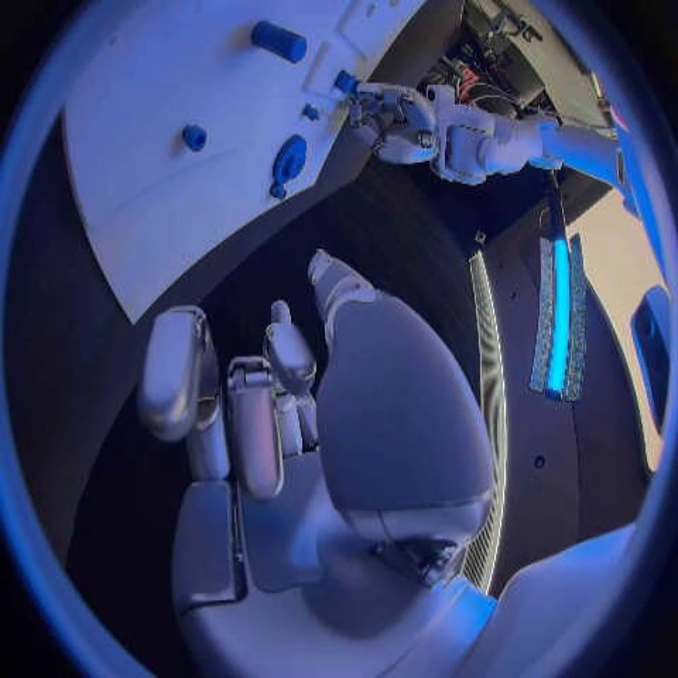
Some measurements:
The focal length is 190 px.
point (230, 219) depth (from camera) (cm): 20.7
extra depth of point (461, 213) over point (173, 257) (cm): 195.6
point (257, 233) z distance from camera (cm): 32.0
